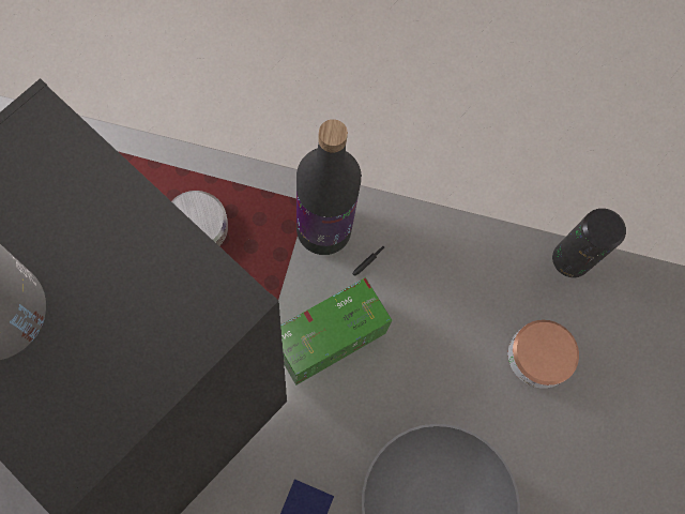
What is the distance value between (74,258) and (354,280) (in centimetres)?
59.0

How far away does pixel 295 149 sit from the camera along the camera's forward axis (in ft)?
7.04

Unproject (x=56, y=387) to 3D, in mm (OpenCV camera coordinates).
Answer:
(-191, 87, 547)

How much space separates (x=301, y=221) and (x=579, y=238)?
34.6cm

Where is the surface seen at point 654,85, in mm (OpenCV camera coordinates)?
(831, -458, 2254)

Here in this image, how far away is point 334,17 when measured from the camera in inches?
89.28

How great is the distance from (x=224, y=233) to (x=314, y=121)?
111.1 centimetres

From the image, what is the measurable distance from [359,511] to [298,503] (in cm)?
7.7

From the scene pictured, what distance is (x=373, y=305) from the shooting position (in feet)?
3.40

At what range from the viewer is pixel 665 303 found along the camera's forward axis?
114.0cm

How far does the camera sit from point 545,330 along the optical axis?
1083 millimetres

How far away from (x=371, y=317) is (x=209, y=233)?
0.25 m

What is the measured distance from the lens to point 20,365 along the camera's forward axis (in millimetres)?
549

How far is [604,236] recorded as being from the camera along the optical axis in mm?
1020

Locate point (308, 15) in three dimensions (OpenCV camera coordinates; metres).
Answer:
(-0.092, -0.659, 2.266)

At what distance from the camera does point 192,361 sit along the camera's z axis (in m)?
0.56

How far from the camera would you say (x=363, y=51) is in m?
2.24

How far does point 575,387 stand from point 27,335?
0.77 meters
